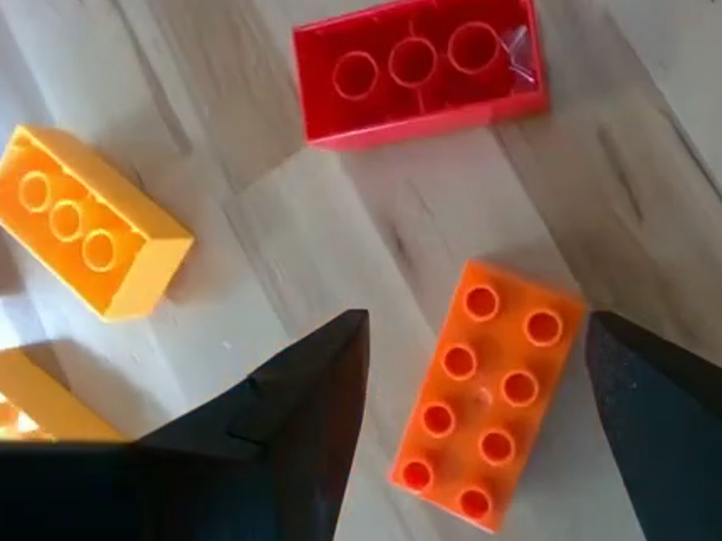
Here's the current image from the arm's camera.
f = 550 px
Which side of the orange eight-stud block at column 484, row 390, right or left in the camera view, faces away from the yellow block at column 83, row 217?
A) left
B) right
B)

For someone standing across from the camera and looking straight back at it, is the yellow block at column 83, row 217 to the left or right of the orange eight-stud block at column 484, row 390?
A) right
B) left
A)

